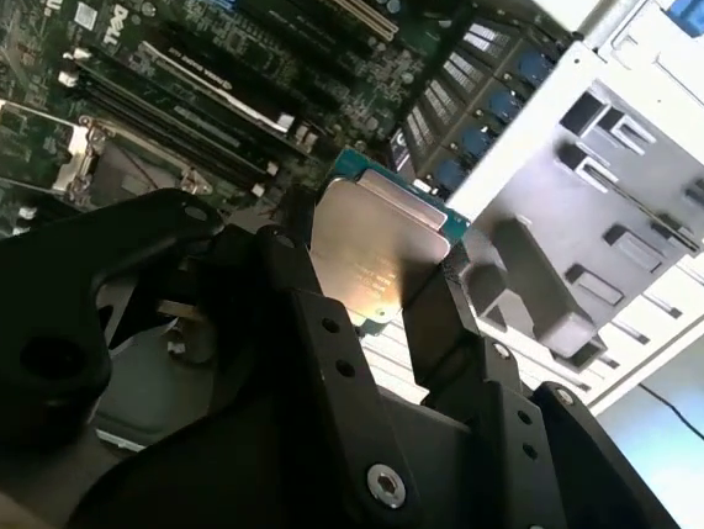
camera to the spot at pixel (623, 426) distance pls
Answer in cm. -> 56.8 centimetres
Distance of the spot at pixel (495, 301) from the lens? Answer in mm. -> 410 millimetres
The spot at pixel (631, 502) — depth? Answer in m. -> 0.088 metres
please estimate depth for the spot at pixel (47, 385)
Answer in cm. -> 5.8 centimetres
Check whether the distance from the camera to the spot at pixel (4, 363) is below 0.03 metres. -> No
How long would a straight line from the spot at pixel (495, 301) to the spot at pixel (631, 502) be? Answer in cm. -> 33.0 centimetres
